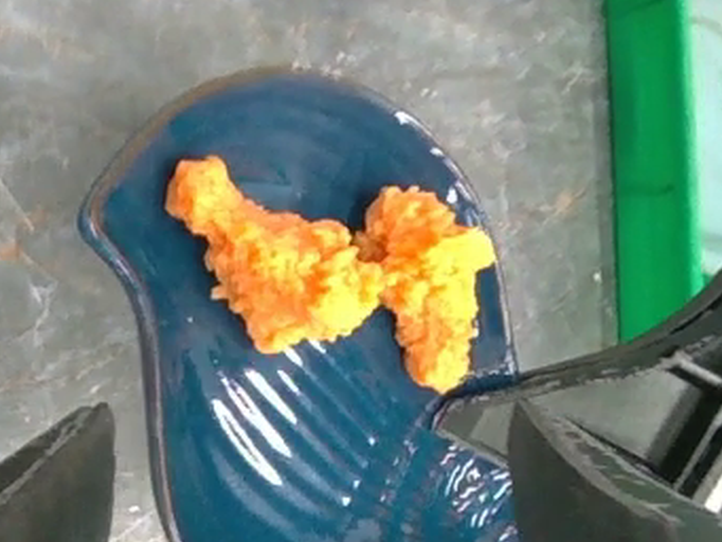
Find the distance between the point at (17, 166) and the camera. (in centimetres) Spell it out. thirty-four centimetres
What depth would a depth sensor at the camera report for the point at (73, 454) (centimetres)? Spell it out. twelve centimetres
How far is the point at (299, 24) to the point at (98, 117) (centimetres)? Spell it out. twelve centimetres
How far into the scene is the point at (299, 24), counting from the camera (centimetres)? Spell it out. forty-five centimetres
distance from camera to the point at (329, 83) (centimetres)? Spell it out. twenty-seven centimetres
